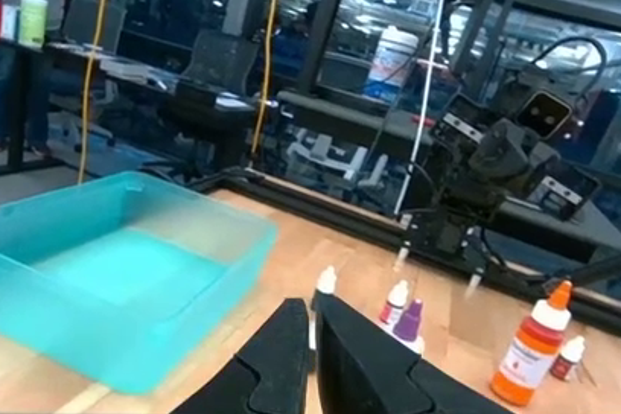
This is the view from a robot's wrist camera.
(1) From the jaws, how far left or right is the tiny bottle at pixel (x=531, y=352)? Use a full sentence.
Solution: For the fingers to line up with the tiny bottle at pixel (x=531, y=352), the hand should shift 21.8 cm to the right.
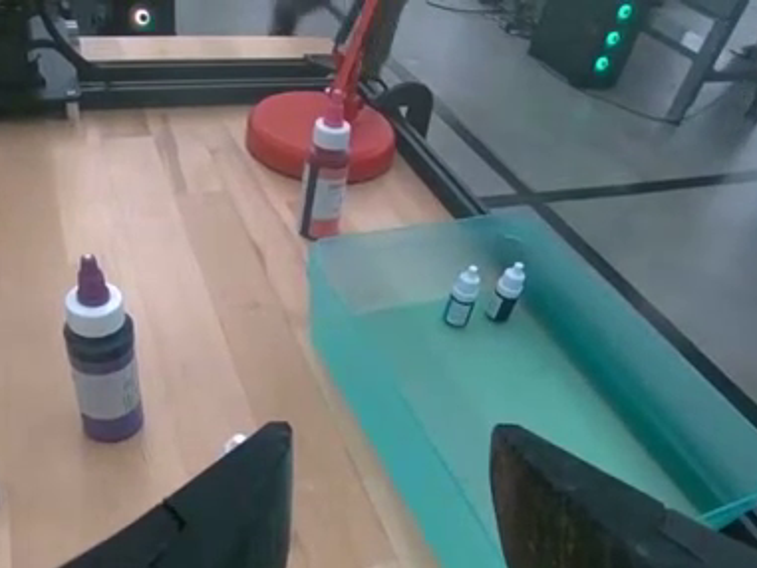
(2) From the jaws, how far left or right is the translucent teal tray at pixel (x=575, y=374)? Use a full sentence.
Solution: For the fingers to line up with the translucent teal tray at pixel (x=575, y=374), the hand should shift 16.6 cm to the right.
